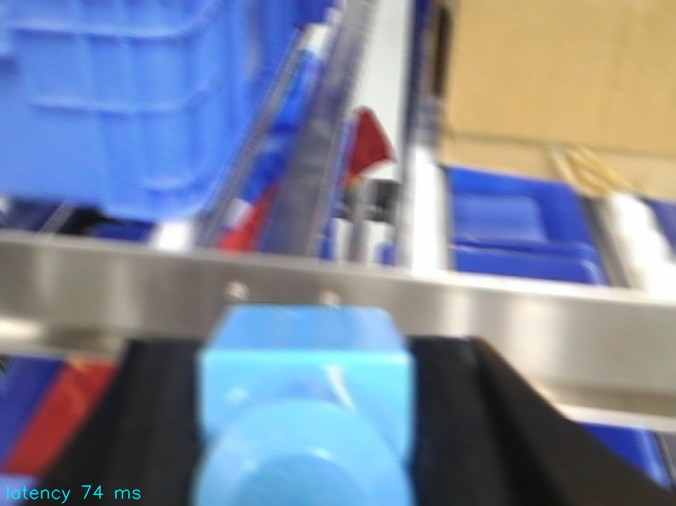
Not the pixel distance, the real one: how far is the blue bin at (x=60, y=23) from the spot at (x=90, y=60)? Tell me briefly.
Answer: Best guess: 1.0 in.
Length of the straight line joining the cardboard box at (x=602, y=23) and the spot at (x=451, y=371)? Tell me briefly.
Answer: Roughly 16.6 in in a straight line.
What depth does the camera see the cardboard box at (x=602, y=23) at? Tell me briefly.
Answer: Depth: 18.3 in.
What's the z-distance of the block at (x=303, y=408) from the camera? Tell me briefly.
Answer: 3.8 in.
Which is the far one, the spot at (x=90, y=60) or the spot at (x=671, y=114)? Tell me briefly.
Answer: The spot at (x=671, y=114), I'd say.
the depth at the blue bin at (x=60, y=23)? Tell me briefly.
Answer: Approximately 16.0 in.
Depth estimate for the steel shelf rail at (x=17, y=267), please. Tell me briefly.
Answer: Somewhere near 17.6 in.
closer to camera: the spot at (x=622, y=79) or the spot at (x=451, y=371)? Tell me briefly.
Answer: The closer one is the spot at (x=451, y=371).
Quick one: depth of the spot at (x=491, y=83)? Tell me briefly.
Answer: That's 19.7 in.
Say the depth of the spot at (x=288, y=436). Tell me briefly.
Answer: The camera is 3.6 in from the spot at (x=288, y=436).
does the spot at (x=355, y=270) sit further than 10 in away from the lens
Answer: Yes
